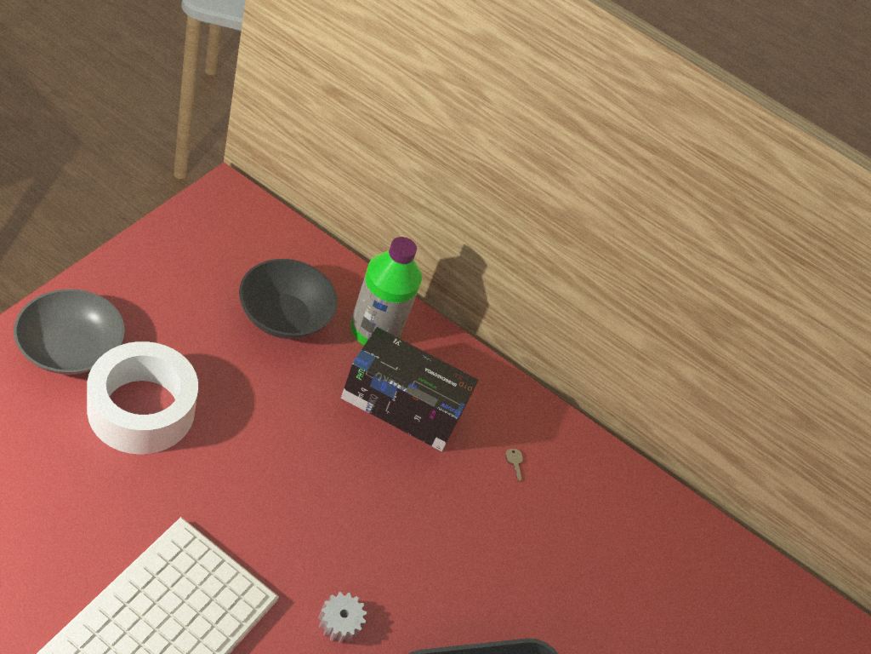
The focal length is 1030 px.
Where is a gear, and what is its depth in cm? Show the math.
Position in the image: (342, 617)
Edge pixels: (331, 639), (352, 597)
Apparent size = √((352 - 331)² + (639 - 597)²) = 47 px
Actual size ≈ 4.5 cm
Distance from the camera = focal length · actual size / apparent size = 1030 · 4.5 / 47 = 98.6 cm
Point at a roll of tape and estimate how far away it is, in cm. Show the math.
Position in the image: (146, 369)
Edge pixels: (142, 341), (142, 453)
Apparent size = 453 - 341 = 112 px
Actual size ≈ 12.2 cm
Distance from the camera = focal length · actual size / apparent size = 1030 · 12.2 / 112 = 112.2 cm
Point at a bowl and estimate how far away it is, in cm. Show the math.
Position in the image: (287, 298)
Edge pixels: (240, 298), (337, 298)
Apparent size = 337 - 240 = 97 px
Actual size ≈ 11.6 cm
Distance from the camera = focal length · actual size / apparent size = 1030 · 11.6 / 97 = 123.2 cm
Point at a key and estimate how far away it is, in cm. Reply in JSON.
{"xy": [515, 461], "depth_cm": 120.5}
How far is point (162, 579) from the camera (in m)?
0.996
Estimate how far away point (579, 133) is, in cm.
106.0
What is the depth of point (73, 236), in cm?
213.6
